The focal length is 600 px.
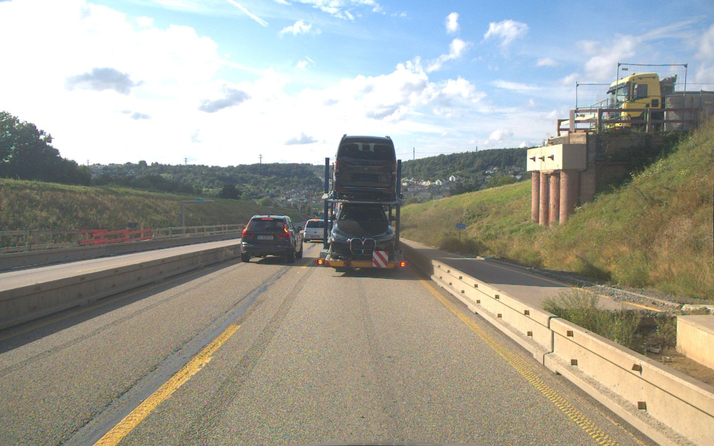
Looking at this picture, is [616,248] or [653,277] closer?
[653,277]

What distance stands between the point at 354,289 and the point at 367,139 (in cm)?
503

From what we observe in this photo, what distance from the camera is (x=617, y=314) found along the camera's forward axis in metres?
9.87

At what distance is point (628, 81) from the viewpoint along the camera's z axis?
31986 mm

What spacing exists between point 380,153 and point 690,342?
9.73 meters

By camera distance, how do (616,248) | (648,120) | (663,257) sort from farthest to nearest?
(648,120)
(616,248)
(663,257)

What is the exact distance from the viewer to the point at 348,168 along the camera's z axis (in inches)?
665

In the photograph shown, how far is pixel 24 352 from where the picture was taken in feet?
22.1

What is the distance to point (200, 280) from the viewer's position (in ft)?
48.5

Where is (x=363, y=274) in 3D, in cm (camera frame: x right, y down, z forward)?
(3, 150, 1702)

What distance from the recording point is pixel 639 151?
29.9 metres

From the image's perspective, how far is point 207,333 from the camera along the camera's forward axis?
7950mm

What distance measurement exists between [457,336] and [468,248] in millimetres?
21517

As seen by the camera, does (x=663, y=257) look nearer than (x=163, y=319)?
No

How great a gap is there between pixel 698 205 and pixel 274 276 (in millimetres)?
14303

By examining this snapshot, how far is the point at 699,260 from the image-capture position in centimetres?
1420

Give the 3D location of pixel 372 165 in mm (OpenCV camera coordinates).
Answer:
(267, -1425, 16834)

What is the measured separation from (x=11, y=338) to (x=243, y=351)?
3048 millimetres

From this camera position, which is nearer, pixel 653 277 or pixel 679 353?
pixel 679 353

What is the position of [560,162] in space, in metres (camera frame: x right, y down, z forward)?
(10.07, -2.79, 30.64)

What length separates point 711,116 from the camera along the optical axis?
28676 mm

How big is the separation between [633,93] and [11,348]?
32033mm

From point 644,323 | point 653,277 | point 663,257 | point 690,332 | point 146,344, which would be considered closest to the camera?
point 146,344
